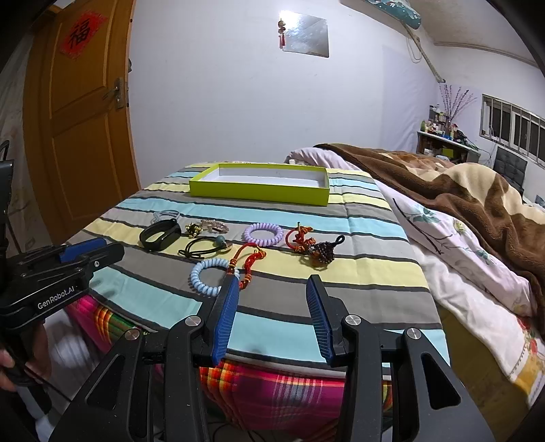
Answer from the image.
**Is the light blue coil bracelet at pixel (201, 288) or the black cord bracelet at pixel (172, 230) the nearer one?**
light blue coil bracelet

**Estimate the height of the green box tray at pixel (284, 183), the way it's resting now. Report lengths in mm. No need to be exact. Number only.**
34

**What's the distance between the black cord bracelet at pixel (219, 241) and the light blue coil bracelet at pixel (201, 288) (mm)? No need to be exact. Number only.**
85

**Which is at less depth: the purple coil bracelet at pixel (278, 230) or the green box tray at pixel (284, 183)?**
purple coil bracelet

